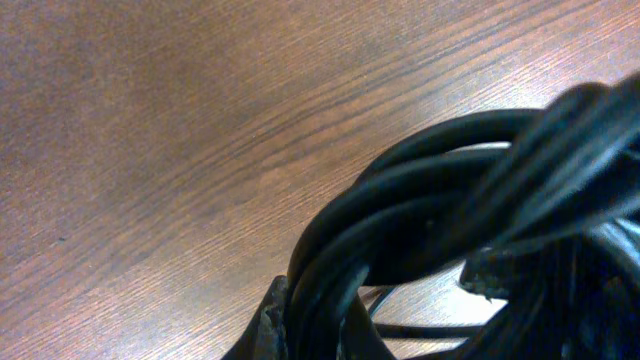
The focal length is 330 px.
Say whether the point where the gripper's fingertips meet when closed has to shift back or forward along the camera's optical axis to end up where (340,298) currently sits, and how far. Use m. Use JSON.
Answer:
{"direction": "back", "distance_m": 0.017}

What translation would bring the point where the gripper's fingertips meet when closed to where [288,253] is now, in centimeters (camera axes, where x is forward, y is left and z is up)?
(12.5, 2.1, -1.6)

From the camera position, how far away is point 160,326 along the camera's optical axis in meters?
0.211

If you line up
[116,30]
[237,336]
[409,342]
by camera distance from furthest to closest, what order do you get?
[409,342] → [237,336] → [116,30]

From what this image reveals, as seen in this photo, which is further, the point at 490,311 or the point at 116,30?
the point at 490,311

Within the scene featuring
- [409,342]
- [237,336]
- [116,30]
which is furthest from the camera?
[409,342]

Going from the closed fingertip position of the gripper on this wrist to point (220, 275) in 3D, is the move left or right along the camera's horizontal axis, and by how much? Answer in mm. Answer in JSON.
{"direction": "left", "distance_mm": 66}

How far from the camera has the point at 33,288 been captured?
0.647ft

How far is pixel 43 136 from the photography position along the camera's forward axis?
191 millimetres

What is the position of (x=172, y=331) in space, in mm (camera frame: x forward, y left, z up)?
(213, 98, -100)

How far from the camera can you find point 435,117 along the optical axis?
0.228m

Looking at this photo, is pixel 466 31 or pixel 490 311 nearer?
pixel 466 31

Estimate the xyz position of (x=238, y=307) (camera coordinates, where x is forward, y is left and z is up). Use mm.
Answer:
(219, 56, -86)

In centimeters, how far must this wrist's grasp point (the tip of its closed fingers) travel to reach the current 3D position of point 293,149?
13.2

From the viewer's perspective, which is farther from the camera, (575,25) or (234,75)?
(575,25)

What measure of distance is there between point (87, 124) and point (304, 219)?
0.477 ft

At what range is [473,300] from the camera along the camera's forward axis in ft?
0.809

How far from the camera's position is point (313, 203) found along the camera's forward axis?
22.0cm

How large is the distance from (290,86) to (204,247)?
119 millimetres

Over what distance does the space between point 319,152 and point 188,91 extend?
0.091 metres

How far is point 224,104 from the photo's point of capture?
0.205 metres

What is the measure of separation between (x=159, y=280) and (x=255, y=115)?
12.3cm

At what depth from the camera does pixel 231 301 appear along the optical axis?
0.217 meters

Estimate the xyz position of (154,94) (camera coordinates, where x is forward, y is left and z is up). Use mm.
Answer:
(198, 102, 53)

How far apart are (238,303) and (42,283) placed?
11.9cm

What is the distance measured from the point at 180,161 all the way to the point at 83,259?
0.281 feet

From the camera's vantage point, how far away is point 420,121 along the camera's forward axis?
0.744 feet
